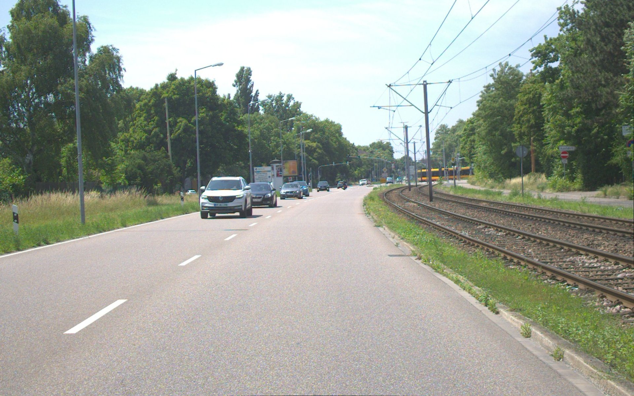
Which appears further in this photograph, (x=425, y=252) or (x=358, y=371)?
(x=425, y=252)

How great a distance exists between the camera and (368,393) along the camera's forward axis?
7.97m

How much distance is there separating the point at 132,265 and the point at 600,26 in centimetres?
5194

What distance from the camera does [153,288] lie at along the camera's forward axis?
1559 cm

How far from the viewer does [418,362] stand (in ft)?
30.2

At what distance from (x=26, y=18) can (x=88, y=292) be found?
63254 mm

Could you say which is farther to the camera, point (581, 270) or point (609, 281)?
point (581, 270)

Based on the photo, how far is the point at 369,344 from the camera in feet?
34.0

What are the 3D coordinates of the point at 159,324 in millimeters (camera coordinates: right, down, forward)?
(-1598, 1340, 11672)

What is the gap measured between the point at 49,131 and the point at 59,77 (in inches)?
148

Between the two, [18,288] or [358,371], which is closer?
[358,371]

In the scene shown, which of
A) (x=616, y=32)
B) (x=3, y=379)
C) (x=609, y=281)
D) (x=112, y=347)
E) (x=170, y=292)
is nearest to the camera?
(x=3, y=379)

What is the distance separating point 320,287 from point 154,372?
22.6ft

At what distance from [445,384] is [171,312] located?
516 centimetres

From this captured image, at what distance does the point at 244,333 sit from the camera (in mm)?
11005

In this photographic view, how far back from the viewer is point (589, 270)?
59.4 feet

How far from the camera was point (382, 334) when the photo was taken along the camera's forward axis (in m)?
10.9

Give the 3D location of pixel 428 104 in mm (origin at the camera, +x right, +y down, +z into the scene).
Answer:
(6948, -5447, 69301)

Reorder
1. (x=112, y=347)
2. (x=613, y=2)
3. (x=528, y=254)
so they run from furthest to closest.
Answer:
(x=613, y=2)
(x=528, y=254)
(x=112, y=347)

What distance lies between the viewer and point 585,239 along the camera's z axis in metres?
24.9

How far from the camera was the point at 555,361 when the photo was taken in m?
9.32

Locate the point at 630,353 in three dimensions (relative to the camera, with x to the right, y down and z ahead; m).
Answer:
(2.46, 1.24, 8.83)

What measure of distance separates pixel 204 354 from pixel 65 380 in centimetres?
162
